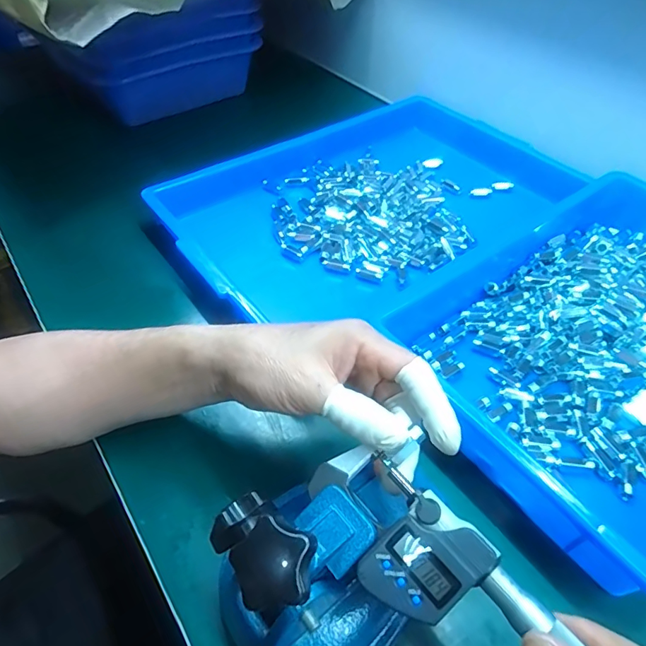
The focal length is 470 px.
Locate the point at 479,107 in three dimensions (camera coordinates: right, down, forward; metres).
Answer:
(0.255, -0.350, 0.758)

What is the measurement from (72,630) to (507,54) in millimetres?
880

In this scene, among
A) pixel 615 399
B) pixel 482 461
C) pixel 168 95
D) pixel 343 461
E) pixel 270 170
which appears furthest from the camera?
pixel 168 95

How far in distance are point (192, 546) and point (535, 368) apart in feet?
0.98

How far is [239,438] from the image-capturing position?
36.2 centimetres

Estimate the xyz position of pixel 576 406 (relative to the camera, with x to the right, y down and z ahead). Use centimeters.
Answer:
(20.0, 6.5, 36.8)

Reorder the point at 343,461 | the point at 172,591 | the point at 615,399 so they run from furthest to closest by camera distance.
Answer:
the point at 615,399, the point at 172,591, the point at 343,461

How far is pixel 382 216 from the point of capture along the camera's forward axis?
1.685 feet

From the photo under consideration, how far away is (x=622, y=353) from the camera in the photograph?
1.273 feet

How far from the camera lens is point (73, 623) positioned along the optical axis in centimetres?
48.0

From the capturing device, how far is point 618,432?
0.35m

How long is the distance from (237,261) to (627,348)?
0.36 metres

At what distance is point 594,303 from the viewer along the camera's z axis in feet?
1.36

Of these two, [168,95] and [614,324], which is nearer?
[614,324]

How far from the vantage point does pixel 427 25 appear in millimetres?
691

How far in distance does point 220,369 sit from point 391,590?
5.94 inches

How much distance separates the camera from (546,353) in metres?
0.39

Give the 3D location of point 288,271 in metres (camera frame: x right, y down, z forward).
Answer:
(-0.036, -0.053, 0.479)

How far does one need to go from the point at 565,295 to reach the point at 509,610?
300 mm

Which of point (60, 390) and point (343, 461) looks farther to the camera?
point (60, 390)

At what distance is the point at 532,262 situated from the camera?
456mm

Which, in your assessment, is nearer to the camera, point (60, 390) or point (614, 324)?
point (60, 390)

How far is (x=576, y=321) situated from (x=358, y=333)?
23.7cm
